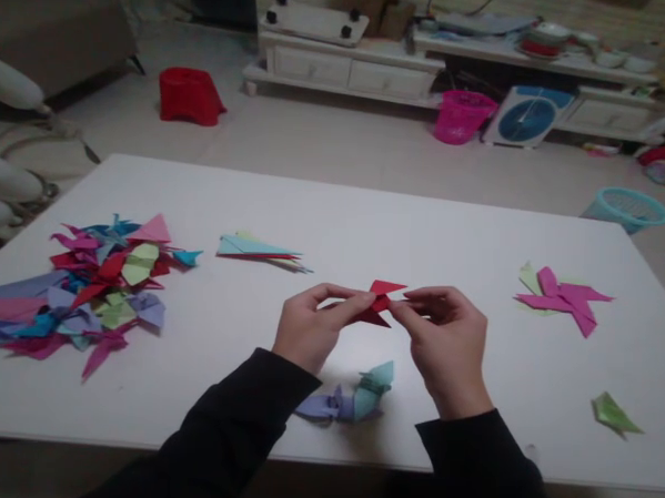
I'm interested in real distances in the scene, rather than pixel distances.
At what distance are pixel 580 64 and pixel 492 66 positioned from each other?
1.226 ft

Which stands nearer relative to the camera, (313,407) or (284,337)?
(284,337)

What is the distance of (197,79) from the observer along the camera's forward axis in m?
1.638

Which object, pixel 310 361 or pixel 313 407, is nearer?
pixel 310 361

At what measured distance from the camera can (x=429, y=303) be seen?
1.068ft

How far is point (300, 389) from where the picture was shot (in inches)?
11.26

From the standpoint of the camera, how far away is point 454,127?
1.853m

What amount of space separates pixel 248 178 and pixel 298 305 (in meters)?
0.470

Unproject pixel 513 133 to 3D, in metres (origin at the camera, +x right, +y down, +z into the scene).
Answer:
(0.935, -0.769, 1.840)

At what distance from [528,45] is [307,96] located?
3.458ft

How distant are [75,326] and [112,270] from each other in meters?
0.107

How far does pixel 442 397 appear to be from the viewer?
0.261 meters

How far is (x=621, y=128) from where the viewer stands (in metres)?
1.905

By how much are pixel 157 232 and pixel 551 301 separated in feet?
2.301

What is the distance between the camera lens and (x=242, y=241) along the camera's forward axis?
2.028ft

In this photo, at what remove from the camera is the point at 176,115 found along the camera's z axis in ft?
5.586

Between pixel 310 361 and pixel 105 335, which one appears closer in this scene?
pixel 310 361

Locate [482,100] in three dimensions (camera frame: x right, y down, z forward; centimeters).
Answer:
(76.1, -97.6, 184.2)

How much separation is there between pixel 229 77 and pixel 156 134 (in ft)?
2.079

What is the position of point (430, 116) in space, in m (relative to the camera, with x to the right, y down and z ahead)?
(0.551, -0.960, 2.032)

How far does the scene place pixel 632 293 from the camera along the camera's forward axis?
2.061 ft
